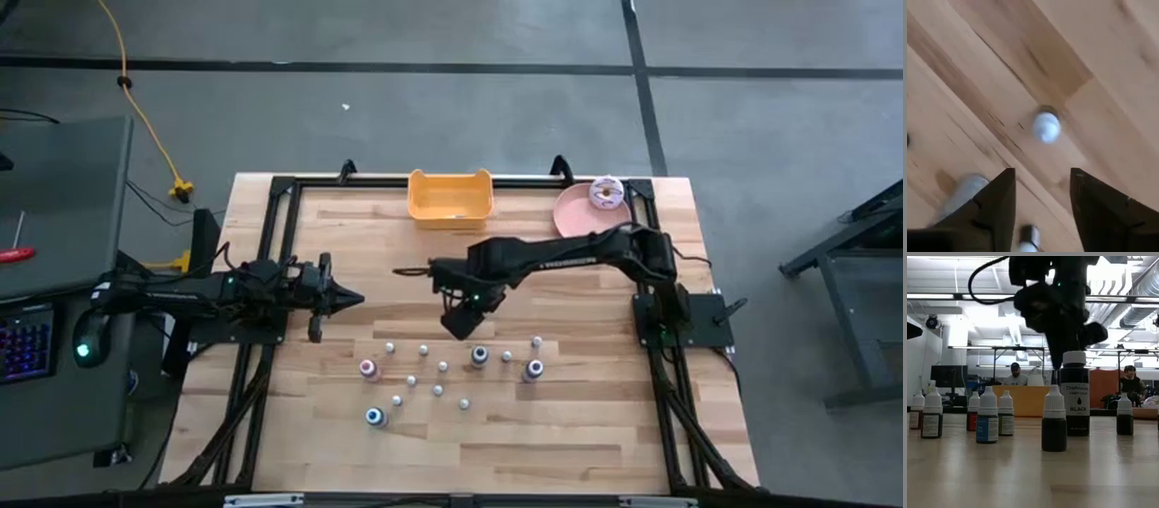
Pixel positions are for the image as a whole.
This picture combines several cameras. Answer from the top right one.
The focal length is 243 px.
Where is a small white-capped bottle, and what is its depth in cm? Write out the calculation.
Location: (1045, 125)
Opposite edges: (1032, 127), (1060, 127)
Span in the image = 1060 − 1032 = 28 px
Real span ≈ 1.8 cm
Depth = focal length × real span / span in the image = 243 × 1.8 / 28 = 15.6 cm
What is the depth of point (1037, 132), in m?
0.153
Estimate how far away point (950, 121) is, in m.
0.199
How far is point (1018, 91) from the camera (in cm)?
18.5
